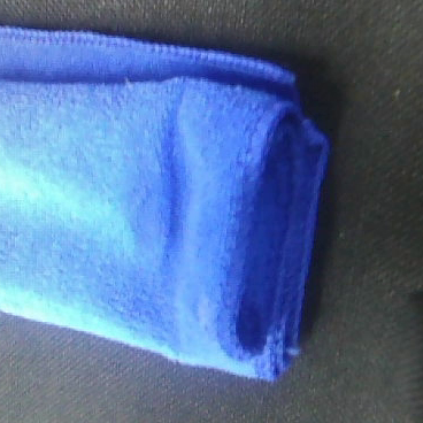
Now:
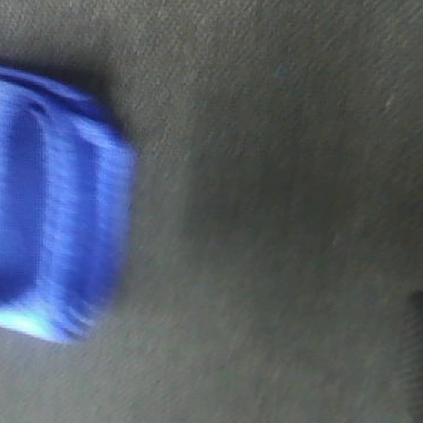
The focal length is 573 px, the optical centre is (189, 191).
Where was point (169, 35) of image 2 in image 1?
[176, 23]
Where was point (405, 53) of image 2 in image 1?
[414, 41]
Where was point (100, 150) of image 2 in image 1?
moved
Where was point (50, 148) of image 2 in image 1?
moved
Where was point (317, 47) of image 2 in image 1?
[325, 36]
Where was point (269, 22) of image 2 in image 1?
[277, 10]
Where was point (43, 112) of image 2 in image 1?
moved
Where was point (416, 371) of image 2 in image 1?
on the gripper
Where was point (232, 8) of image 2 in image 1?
out of view
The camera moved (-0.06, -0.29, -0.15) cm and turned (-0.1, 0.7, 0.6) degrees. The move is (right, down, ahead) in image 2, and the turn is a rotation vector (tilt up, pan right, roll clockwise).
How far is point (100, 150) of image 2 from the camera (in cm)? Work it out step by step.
Match in image 1: it moved, so can't triangulate
Depth ≈ 17.7 cm
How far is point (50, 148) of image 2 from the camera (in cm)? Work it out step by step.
Match in image 1: it moved, so can't triangulate
Depth ≈ 17.8 cm
